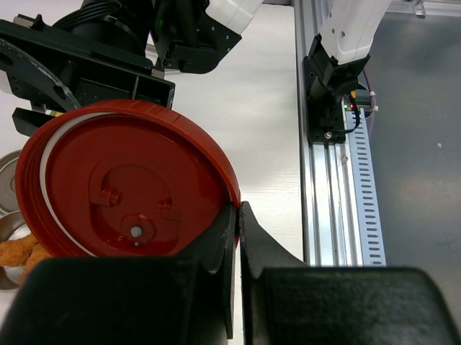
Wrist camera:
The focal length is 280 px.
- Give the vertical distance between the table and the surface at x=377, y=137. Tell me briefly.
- Its height is 0 mm.
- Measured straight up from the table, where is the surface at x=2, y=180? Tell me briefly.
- Its height is 17 mm.
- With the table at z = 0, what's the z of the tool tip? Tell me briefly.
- The drop is 323 mm.
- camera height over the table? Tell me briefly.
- The camera is at 470 mm.
